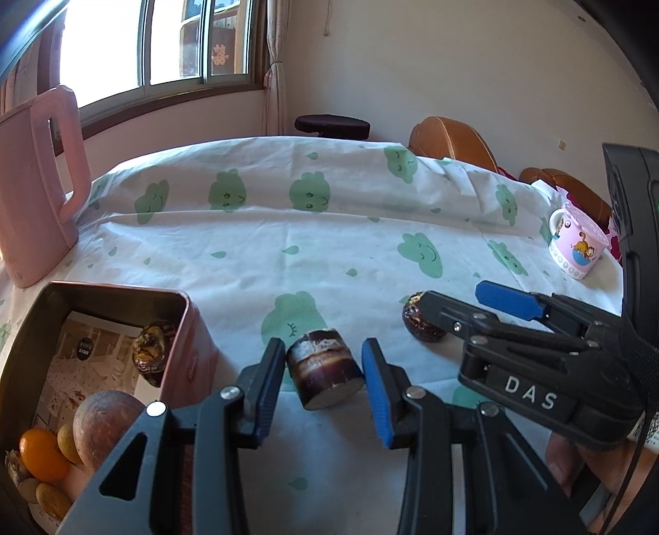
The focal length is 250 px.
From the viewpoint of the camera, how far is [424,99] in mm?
1678

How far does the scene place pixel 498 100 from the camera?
1.420 metres

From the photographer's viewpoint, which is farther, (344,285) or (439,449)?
(344,285)

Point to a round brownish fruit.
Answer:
(107, 424)

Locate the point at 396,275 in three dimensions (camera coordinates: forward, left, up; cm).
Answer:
(20.3, -6.2, 0.5)

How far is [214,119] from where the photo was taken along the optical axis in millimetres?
1293

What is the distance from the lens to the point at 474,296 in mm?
192

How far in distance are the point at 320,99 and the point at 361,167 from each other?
7.324 ft

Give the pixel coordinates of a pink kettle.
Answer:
(37, 185)

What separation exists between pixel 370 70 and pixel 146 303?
2448mm

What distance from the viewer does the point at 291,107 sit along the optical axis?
1951 mm

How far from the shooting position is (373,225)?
0.254 metres

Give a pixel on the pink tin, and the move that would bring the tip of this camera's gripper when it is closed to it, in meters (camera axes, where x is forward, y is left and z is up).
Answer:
[115,290], offset (-0.019, 0.121, 0.029)

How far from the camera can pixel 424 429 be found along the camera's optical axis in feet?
0.193

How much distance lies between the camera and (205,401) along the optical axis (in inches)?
2.78

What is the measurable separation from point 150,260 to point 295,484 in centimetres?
20.9

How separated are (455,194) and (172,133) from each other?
1.418 meters

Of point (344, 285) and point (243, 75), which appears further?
point (243, 75)

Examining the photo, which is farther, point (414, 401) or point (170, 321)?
point (170, 321)

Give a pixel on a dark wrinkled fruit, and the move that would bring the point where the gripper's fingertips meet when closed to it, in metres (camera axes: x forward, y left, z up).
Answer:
(150, 346), offset (-0.026, 0.088, 0.001)

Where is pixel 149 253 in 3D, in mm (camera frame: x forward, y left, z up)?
(194, 161, 26)
